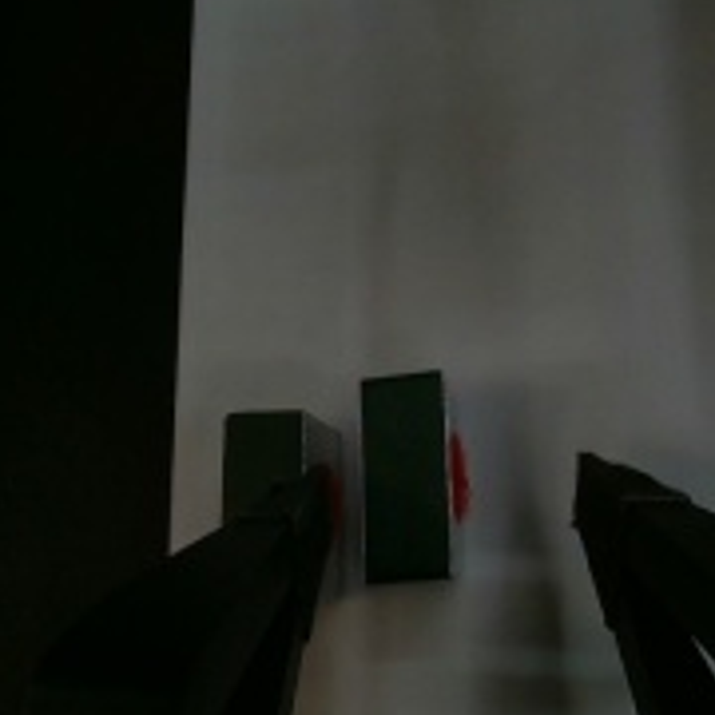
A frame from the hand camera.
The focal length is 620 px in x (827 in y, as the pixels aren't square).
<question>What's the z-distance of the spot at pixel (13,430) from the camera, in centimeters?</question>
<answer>20.9</answer>
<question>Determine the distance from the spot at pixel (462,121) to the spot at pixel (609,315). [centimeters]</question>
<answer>6.3</answer>
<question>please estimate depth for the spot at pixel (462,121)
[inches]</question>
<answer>7.6</answer>
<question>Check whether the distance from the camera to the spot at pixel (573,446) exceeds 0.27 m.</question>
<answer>No</answer>
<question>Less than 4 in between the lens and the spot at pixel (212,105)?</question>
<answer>No</answer>
